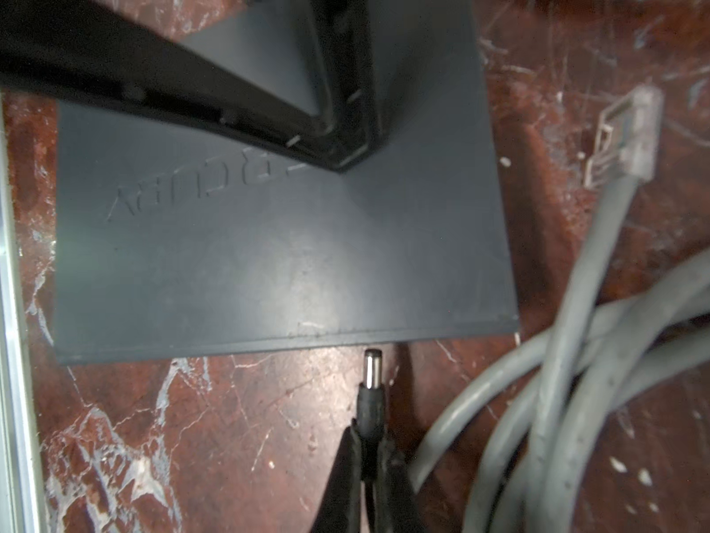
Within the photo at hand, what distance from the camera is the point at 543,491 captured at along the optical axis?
70mm

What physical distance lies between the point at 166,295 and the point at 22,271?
13.4 cm

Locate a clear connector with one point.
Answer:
[627,133]

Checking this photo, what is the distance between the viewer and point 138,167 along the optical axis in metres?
0.115

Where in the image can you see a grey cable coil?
[595,369]

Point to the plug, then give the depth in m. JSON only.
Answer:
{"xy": [370, 401], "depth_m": 0.084}

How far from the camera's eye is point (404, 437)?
0.316 ft

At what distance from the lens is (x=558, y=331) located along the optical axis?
72 millimetres

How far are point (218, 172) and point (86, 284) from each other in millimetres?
69

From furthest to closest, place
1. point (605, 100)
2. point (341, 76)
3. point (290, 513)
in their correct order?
1. point (290, 513)
2. point (605, 100)
3. point (341, 76)

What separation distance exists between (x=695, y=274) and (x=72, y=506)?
24.5cm

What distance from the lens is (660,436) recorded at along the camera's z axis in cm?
7.5

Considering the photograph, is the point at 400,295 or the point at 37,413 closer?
the point at 400,295

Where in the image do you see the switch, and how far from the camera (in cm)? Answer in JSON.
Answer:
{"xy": [272, 253], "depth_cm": 9.2}

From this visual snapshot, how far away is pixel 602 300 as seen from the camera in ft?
0.267

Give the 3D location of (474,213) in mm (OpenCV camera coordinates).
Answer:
(29, -12, 73)

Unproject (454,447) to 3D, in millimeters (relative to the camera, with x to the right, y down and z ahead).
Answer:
(31, 52, 91)

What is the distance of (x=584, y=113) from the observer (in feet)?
0.284

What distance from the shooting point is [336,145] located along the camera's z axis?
77 mm

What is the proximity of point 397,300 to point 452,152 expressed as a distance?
0.038 meters

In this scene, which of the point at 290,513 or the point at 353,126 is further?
the point at 290,513
